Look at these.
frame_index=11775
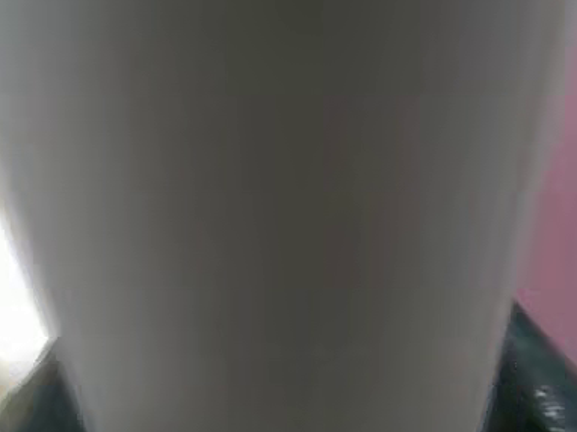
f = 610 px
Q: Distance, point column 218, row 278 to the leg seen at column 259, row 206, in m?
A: 0.009 metres
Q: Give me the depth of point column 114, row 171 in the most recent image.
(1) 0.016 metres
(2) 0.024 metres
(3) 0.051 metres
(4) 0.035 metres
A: 3
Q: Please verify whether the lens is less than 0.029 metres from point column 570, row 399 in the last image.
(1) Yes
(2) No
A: 2
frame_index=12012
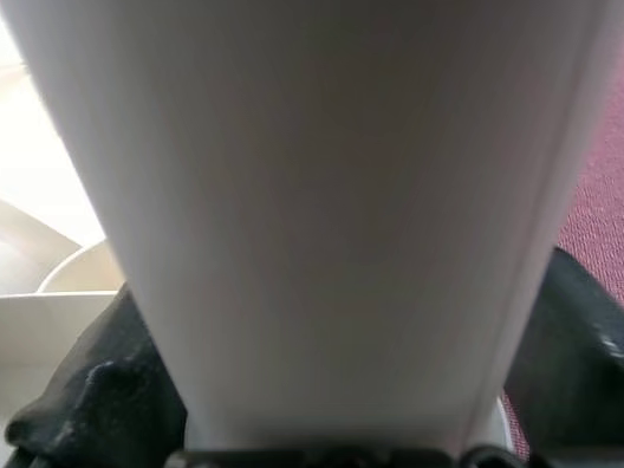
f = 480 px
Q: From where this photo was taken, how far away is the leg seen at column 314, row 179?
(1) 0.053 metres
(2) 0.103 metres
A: 1
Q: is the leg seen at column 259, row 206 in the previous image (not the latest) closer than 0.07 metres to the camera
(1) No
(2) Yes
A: 2
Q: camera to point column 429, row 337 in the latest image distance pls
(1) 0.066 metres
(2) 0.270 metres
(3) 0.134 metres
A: 1
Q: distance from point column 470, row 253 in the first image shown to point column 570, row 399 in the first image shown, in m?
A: 0.018 metres
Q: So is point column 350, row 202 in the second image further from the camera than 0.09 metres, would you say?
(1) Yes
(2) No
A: 2
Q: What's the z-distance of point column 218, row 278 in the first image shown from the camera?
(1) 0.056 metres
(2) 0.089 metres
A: 1
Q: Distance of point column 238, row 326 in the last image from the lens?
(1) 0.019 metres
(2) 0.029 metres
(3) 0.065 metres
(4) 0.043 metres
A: 3
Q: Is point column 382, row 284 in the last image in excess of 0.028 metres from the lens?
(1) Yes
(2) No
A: 1
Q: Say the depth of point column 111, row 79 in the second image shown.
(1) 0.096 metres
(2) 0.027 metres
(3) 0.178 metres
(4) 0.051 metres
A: 4
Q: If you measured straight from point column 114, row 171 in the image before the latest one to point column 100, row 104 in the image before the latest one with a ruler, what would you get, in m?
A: 0.006 metres
